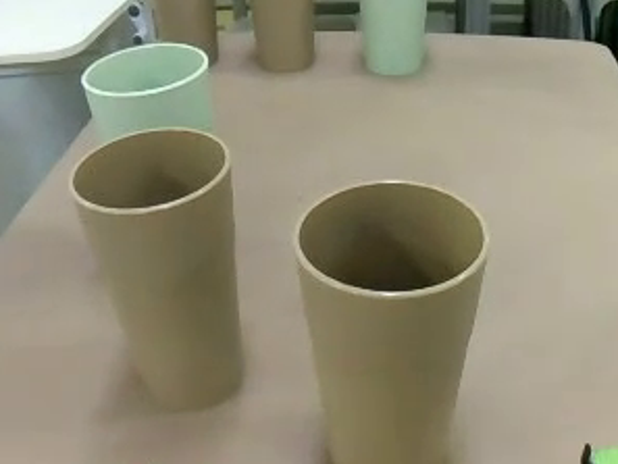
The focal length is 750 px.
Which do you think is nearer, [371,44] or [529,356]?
[529,356]

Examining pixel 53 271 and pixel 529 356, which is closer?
pixel 529 356

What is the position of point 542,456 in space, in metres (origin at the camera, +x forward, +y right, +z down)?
(0.419, 0.138, 0.132)

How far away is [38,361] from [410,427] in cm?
28.4

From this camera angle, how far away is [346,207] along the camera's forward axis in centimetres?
37.0

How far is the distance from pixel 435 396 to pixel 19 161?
7.135 ft

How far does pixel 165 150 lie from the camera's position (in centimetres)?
43.0

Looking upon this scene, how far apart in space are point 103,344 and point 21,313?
8.4 centimetres

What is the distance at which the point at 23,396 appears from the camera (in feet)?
1.576

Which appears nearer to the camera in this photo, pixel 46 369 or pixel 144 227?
pixel 144 227

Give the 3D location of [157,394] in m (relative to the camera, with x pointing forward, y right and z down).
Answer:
(0.461, -0.095, 0.102)

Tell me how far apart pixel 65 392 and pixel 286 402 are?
150 millimetres

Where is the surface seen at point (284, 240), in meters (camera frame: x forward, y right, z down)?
(0.608, -0.020, 0.007)

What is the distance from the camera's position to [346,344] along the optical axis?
1.073ft

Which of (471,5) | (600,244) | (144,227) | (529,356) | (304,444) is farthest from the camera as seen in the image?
(471,5)

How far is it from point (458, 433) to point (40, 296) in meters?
0.336

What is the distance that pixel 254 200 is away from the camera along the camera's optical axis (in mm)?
661

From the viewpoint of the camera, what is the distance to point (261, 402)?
468mm

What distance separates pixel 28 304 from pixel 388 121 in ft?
1.318

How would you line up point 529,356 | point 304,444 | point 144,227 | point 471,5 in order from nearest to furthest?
1. point 144,227
2. point 304,444
3. point 529,356
4. point 471,5

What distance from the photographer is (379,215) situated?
14.82 inches

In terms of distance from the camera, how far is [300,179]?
682mm

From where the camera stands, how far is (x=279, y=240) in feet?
1.997
